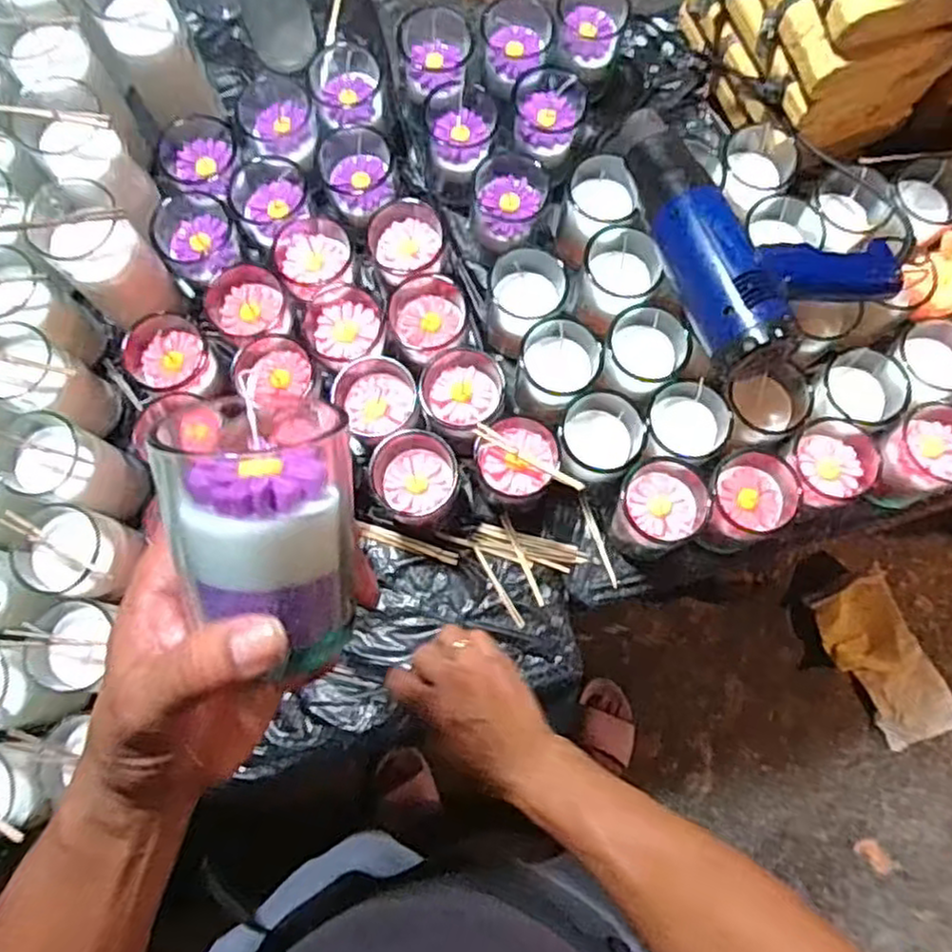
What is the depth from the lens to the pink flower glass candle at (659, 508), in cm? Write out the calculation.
Opposite edges: (613, 510), (710, 510)
Real size parallel to the image plane: about 8.4 cm
Apparent size = 710 - 613 = 97 px
Focal length: about 730 px
Depth = focal length * real size / apparent size = 730 * 8.4 / 97 = 63.2 cm
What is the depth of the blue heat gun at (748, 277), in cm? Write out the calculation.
Opposite edges: (647, 110), (764, 355)
Real size parallel to the image plane: about 22.6 cm
Apparent size = sqrt((764 - 647)^2 + (355 - 110)^2) = 272 px
Depth = focal length * real size / apparent size = 730 * 22.6 / 272 = 60.7 cm
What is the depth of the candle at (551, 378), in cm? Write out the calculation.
Opposite edges: (552, 318), (552, 425)
Real size parallel to the image plane: about 9.6 cm
Apparent size = 425 - 318 = 107 px
Depth = focal length * real size / apparent size = 730 * 9.6 / 107 = 65.5 cm
